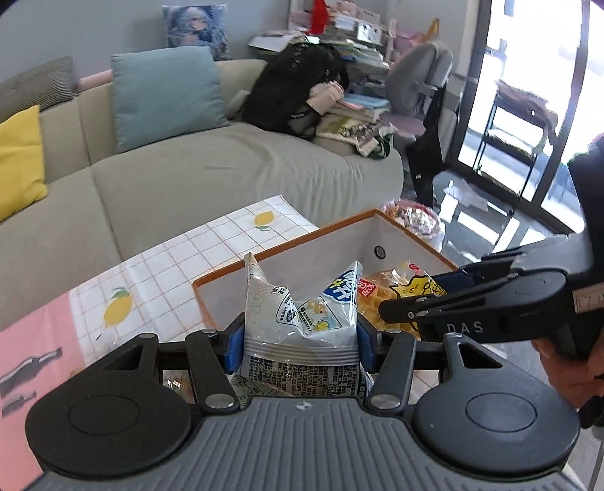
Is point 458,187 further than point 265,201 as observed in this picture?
Yes

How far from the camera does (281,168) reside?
75.7 centimetres

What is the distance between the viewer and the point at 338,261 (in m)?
0.450

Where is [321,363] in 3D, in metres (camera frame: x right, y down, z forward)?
(0.007, 0.046, 0.108)

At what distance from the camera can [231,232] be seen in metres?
0.545

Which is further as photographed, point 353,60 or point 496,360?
point 353,60

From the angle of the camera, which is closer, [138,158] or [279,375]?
[279,375]

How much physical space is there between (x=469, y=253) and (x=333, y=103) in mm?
1177

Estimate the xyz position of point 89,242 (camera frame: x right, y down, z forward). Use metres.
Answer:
(-0.475, -0.020, 0.491)

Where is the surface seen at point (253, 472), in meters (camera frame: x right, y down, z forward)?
(-0.009, 0.040, 0.039)

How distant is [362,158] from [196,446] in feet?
3.258

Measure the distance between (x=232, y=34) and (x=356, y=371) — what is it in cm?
161.4

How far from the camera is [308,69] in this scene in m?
0.892

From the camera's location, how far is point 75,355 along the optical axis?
11.76 inches

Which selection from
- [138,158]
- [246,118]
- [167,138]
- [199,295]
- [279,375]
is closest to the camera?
[279,375]

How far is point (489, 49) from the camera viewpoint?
1.281 meters

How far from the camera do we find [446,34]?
1423mm

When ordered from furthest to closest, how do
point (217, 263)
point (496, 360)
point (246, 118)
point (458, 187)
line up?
1. point (458, 187)
2. point (246, 118)
3. point (217, 263)
4. point (496, 360)

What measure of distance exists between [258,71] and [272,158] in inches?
28.53

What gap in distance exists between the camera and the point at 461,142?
1.849m

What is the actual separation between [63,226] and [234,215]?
17.85 inches

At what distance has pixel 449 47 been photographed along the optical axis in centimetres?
145.9

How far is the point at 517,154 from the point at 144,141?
6.883 ft
